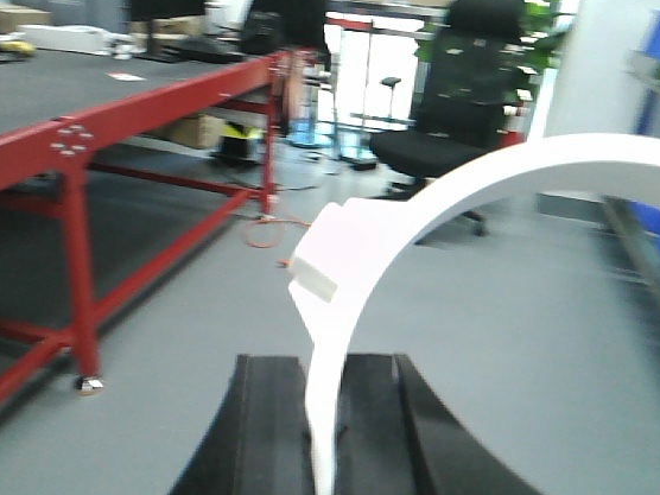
Work out how far the spot at pixel x=278, y=440 is from the camera's viewpoint. (in m) Number only. 0.09
Tell me the distance from the viewpoint to the spot at pixel x=211, y=356. (in m) Number only. 1.88
the spot at pixel x=514, y=331 vs the spot at pixel x=515, y=252, which is further away spot at pixel x=515, y=252
which is nearer, the spot at pixel x=655, y=349 or the spot at pixel x=221, y=259 spot at pixel x=655, y=349
What is the depth value of the spot at pixel x=597, y=456, in m? Number only. 1.64
